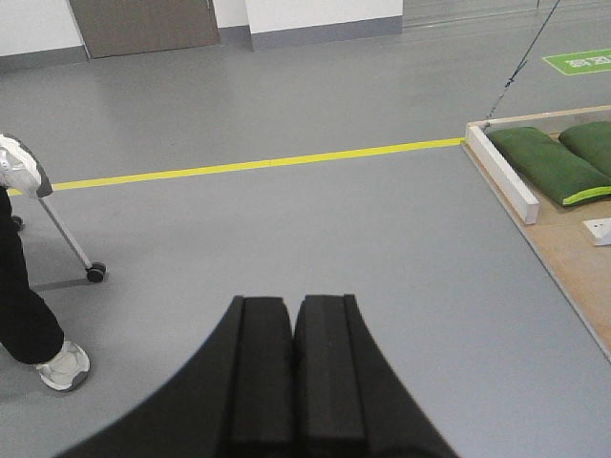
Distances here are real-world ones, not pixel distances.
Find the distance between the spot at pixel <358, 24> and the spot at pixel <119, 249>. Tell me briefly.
2.19 metres or so.
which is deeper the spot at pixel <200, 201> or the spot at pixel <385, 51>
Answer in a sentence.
The more distant is the spot at pixel <385, 51>.
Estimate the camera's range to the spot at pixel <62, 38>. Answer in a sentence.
I'd estimate 3.32 metres.
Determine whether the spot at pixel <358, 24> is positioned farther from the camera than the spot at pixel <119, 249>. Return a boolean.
True
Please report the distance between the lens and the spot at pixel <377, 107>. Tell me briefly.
2.26 metres, roughly.
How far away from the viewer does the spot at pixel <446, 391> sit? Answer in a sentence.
The spot at pixel <446, 391> sits about 1.06 metres away.
